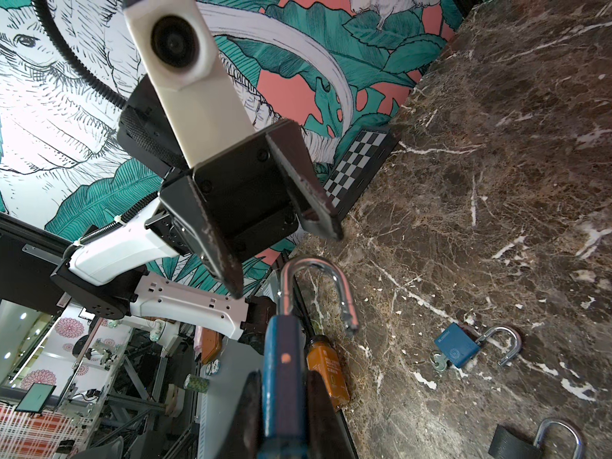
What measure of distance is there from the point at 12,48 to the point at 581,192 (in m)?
0.921

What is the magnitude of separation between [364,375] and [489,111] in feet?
1.475

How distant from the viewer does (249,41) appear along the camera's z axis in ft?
1.859

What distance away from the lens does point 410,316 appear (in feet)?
1.299

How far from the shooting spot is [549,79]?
1.351 ft

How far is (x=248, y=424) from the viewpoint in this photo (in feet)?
0.204

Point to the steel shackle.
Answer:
(313, 261)

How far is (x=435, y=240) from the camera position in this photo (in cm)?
42.4

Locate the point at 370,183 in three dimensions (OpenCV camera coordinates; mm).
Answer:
(146, -98, 624)

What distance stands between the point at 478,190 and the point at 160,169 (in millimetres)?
428

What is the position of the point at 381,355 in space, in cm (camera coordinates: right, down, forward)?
(11.2, 18.0, 40.0)

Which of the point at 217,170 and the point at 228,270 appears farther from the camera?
the point at 217,170

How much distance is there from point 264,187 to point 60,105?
0.635 meters

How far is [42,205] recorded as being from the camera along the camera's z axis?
0.569 metres

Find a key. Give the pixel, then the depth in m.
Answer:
[438,362], 0.334 m

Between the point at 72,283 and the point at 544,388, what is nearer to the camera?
the point at 544,388

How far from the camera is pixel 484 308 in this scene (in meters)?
0.331

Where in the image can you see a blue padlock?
[283, 397]

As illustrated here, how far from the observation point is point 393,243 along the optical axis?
19.15 inches

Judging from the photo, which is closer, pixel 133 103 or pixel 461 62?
pixel 133 103
